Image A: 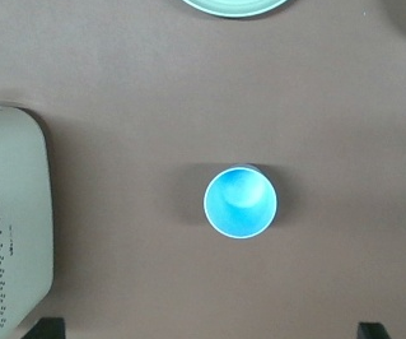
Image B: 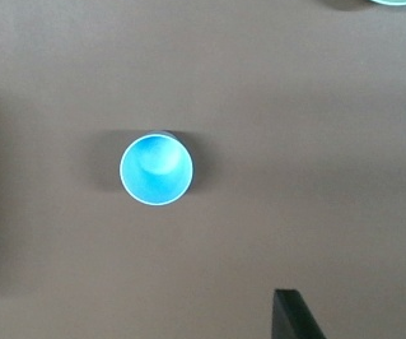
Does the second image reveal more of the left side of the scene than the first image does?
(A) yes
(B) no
(B)
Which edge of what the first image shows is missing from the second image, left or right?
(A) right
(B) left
(B)
